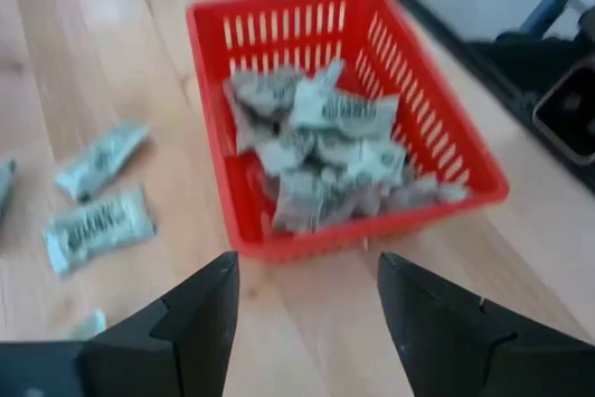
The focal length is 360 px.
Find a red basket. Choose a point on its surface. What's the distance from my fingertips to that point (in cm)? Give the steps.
Where the fingertips would meet: pixel (310, 267), depth: about 11.0 cm
Red basket: pixel (249, 34), depth: about 21.3 cm
Forward = object depth - fingertip depth = 21.3 - 11.0 = 10.3 cm
Right of the fingertips: about -2.6 cm
Down from the fingertips: about -12.0 cm
Total distance = sqrt(forward^2 + right^2 + down^2) = sqrt(10.3^2 + (-2.6)^2 + (-12.0)^2) = 16.0 cm
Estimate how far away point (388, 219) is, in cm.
13.7
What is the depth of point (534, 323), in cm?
6.4
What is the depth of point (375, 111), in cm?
19.3
